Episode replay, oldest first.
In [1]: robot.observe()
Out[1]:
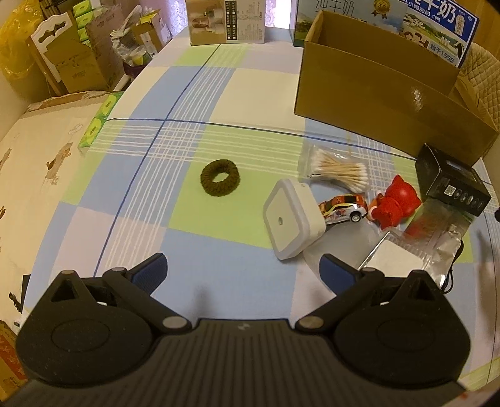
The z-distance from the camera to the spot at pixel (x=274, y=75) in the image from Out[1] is 16 inches.
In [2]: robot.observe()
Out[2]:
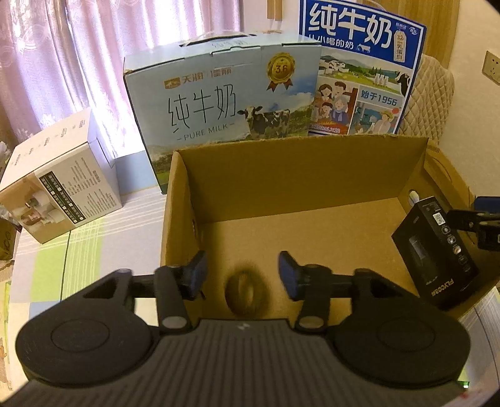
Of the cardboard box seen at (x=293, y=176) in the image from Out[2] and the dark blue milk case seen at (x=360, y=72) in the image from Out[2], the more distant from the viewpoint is the dark blue milk case.
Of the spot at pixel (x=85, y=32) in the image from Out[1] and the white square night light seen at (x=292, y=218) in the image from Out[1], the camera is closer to the white square night light seen at (x=292, y=218) in the image from Out[1].
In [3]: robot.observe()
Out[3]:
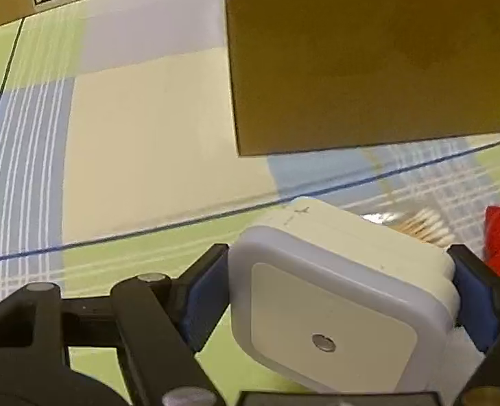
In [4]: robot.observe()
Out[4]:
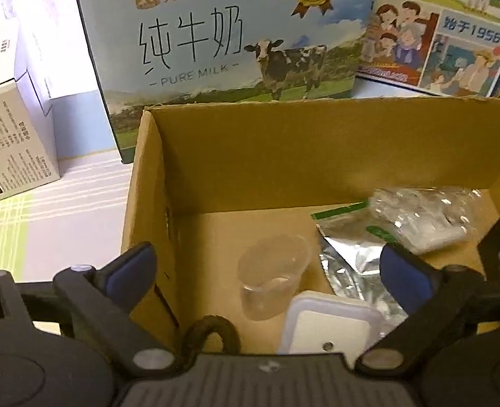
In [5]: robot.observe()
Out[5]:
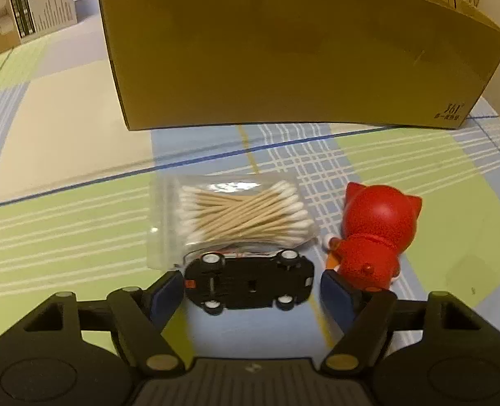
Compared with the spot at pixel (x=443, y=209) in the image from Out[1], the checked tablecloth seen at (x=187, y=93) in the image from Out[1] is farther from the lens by 6 inches.
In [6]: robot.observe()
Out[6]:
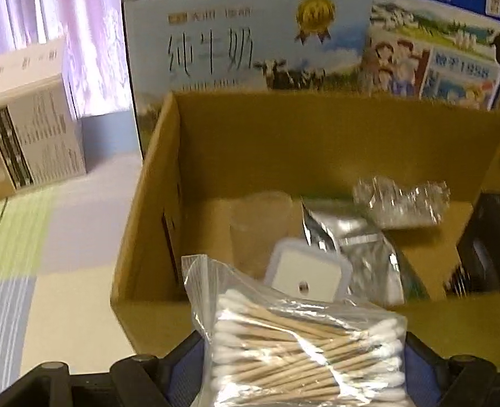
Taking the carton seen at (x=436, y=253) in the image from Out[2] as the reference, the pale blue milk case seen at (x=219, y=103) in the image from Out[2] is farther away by 3 inches.
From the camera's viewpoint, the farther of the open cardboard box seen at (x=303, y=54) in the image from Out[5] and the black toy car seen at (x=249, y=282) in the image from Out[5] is the open cardboard box.
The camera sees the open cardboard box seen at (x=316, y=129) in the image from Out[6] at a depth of 15 inches.
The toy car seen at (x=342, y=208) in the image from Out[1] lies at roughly 9 inches from the camera.
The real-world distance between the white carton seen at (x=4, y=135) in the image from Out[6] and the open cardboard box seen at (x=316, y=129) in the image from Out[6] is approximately 13 inches.
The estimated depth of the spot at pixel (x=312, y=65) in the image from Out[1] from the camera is 10 inches.
